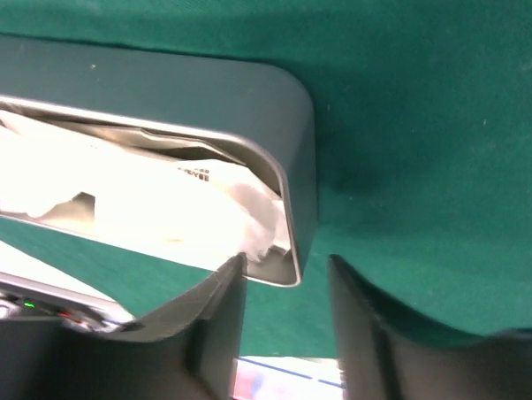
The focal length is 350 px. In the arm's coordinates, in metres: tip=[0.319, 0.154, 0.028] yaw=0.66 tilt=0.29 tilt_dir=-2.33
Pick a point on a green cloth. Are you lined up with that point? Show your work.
Green cloth: at (438, 96)
Spot straight below the gripper: (297, 229)
Error right in the picture ≈ 0.036 m
Error up in the picture ≈ 0.078 m
Picture right, in the arm's axes = (cos(yaw), sin(yaw)) = (cos(0.66), sin(0.66)) = (0.790, 0.613)
Picture up, in the arm's axes = (-sin(yaw), cos(yaw)) = (-0.613, 0.790)
Move = error right × picture right + error up × picture up = 0.036 × (0.790, 0.613) + 0.078 × (-0.613, 0.790) = (-0.019, 0.084) m
Goal = tip + move = (0.319, 0.154) + (-0.019, 0.084) = (0.300, 0.238) m
Distance to move = √((-0.019)² + 0.084²) = 0.086 m
Lined up (within 0.02 m)? 0.086 ≥ 0.02, so no
